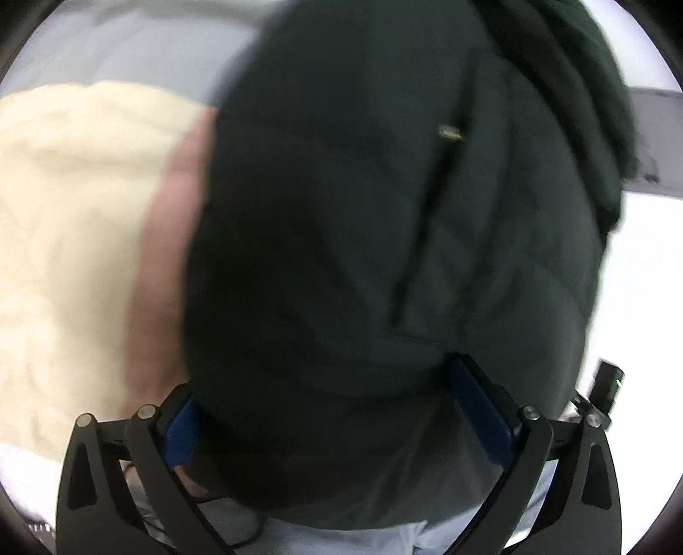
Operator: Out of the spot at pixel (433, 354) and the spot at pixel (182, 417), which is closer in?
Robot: the spot at pixel (182, 417)
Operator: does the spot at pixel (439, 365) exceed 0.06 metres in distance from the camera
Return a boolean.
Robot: true
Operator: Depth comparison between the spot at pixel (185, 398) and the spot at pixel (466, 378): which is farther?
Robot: the spot at pixel (466, 378)
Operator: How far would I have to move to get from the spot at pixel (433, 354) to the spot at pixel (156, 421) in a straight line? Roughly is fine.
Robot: 0.11 metres
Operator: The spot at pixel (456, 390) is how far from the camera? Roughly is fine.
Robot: 0.10 metres
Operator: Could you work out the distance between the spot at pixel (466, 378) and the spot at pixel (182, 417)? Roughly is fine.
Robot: 0.11 metres
